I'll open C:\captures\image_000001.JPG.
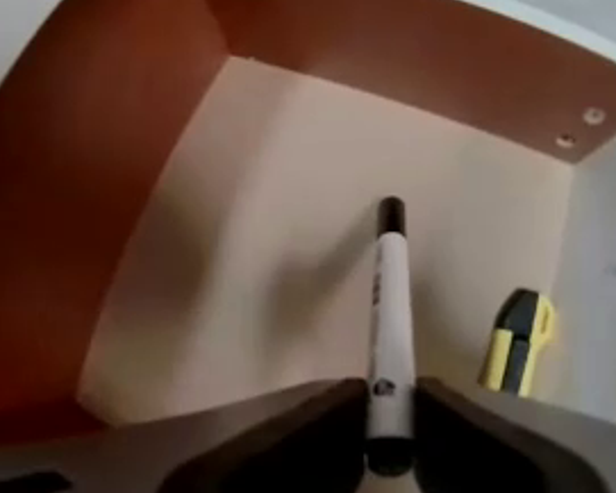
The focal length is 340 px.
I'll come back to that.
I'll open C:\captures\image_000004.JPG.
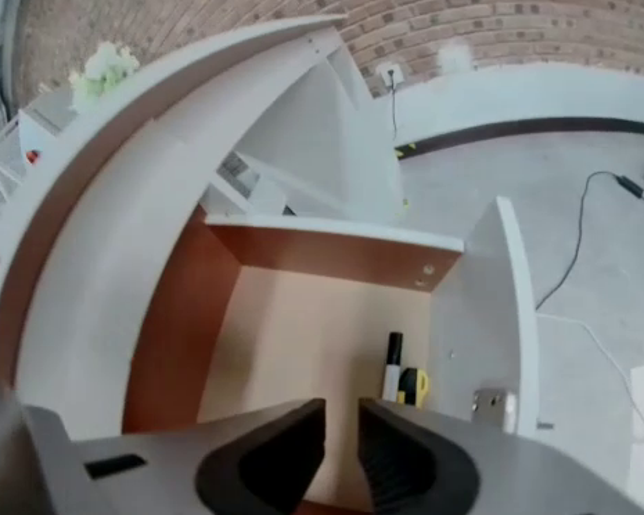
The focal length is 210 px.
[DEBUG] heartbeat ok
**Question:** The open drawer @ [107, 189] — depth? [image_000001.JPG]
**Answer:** 0.190 m

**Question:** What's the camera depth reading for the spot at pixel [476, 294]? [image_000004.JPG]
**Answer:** 0.125 m

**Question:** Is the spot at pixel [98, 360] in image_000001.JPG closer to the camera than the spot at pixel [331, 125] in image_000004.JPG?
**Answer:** Yes

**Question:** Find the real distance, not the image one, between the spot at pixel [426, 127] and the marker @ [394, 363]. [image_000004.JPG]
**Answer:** 1.175 m

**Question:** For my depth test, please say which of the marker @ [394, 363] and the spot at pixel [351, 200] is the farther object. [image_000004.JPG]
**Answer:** The spot at pixel [351, 200]

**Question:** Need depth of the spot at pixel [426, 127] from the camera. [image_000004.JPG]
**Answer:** 0.939 m

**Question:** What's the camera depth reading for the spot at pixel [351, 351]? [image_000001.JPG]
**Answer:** 0.188 m

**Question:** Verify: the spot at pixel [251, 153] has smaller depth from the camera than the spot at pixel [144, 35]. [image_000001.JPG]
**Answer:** No

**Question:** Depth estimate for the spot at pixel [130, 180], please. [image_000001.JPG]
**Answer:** 0.204 m

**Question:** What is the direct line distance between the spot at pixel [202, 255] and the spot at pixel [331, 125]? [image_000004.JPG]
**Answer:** 0.588 m

